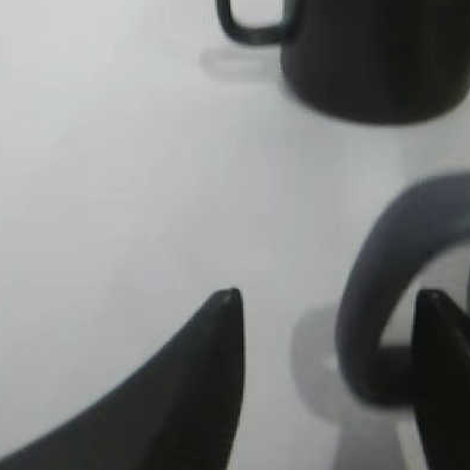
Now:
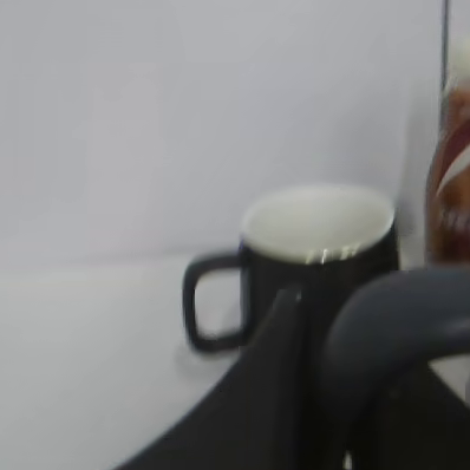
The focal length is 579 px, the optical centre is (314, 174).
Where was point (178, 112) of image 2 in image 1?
out of view
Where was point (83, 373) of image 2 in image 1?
[94, 63]
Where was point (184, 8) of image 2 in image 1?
out of view
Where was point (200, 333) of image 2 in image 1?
[235, 20]
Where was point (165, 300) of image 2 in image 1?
[192, 13]
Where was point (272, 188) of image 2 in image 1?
out of view
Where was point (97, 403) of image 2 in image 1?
[110, 88]
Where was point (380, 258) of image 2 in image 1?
out of view
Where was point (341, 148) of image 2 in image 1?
out of view
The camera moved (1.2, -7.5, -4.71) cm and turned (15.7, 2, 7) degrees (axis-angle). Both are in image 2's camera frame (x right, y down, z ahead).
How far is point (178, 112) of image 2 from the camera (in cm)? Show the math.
Same point in image 1: out of view, so can't triangulate
Depth by eye ~ 42.4 cm
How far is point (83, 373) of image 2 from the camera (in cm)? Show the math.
Same point in image 1: (94, 63)
Lens distortion: small
Corrected for the turn = (94, 63) rotated by (-15.7, -2, -7) degrees = (70, 251)
Parallax in y = 251 - 373 = -122 px
Pixels from centre = 251 - 174 = 77 px
Depth = (focal length * move down - pixels from centre * move ahead) / parallax = (579 * (-7.5) - 77 * (-4.71)) / (-122) = (-4342.5 - (-362.67)) / (-122) = -3979.83 / (-122) = 32.6 cm
